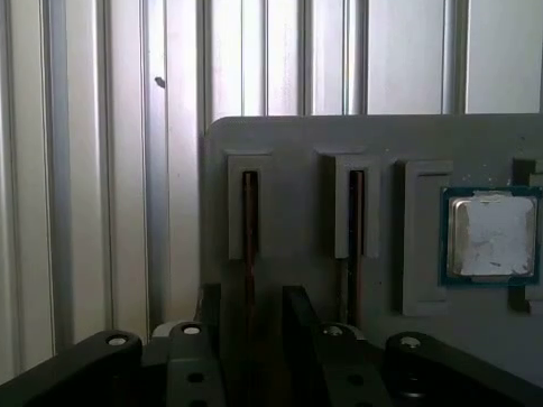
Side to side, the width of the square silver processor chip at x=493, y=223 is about 3.2 cm.
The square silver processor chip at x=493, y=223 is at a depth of 15.8 cm.
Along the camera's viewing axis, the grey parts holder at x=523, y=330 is 17.2 cm out.
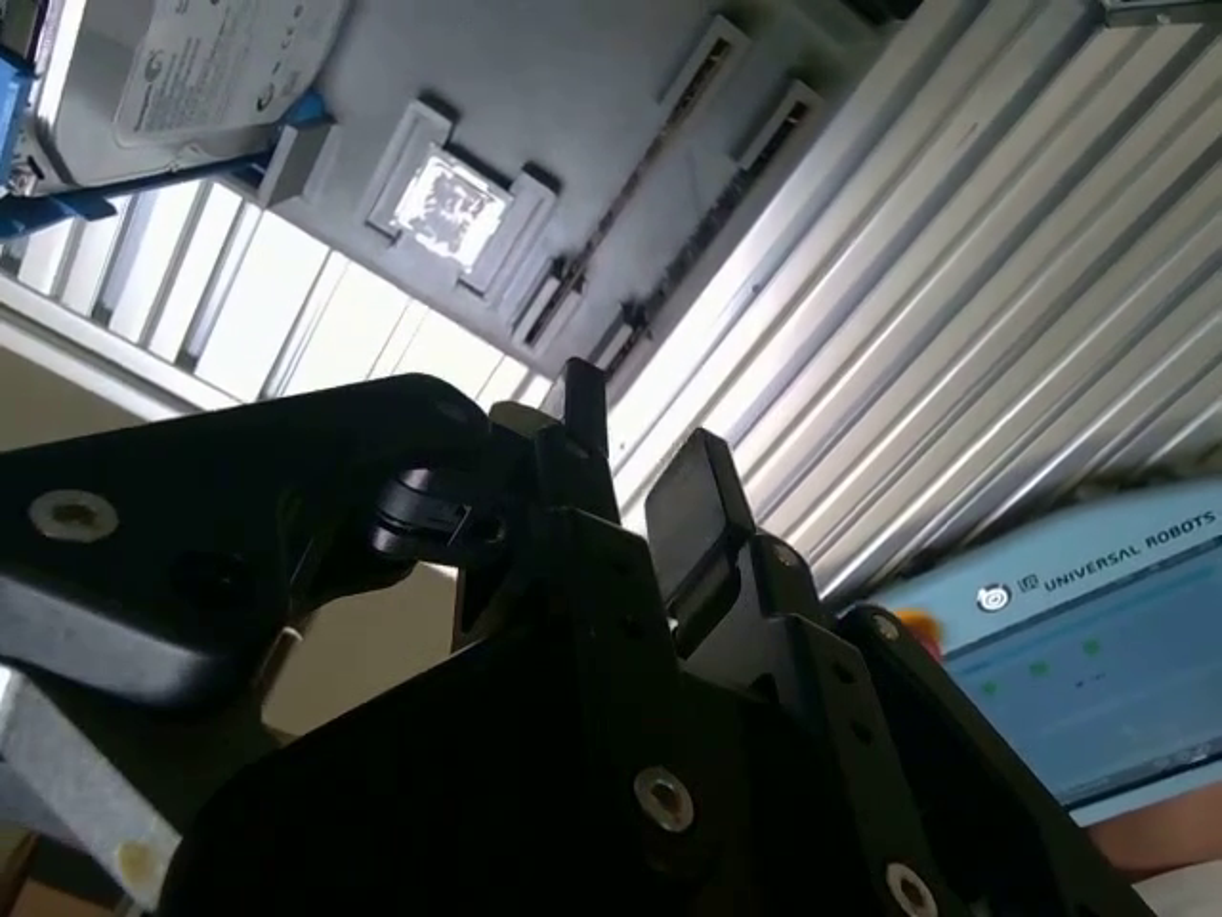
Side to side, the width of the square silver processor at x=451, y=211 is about 3.7 cm.
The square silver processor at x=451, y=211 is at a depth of 30.0 cm.
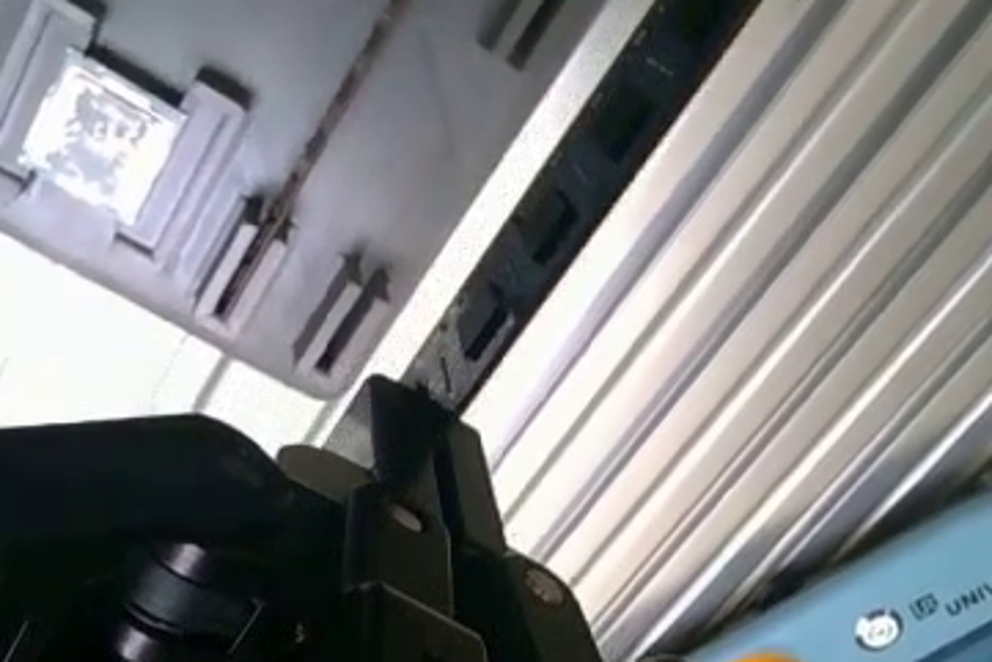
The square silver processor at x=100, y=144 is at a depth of 31.3 cm.
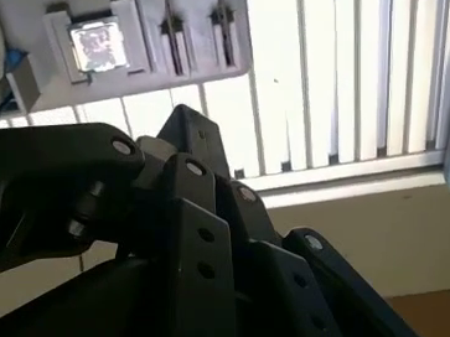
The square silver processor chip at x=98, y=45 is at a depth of 34.2 cm.
